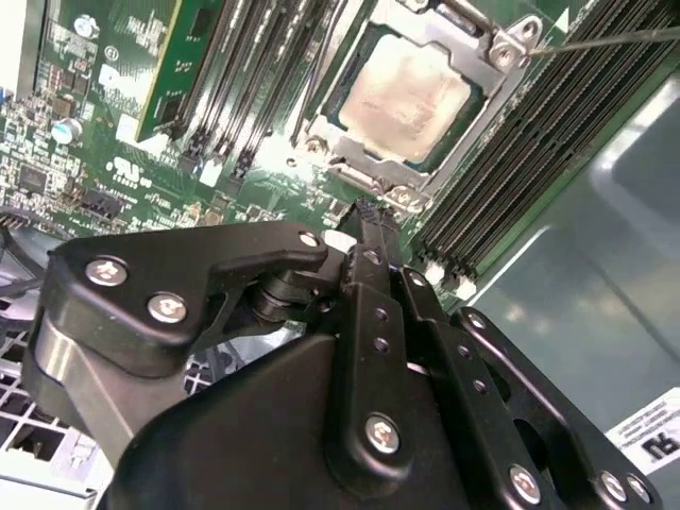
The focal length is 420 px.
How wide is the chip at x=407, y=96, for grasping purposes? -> 4.3 centimetres
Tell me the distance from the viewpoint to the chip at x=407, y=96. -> 16.8 centimetres
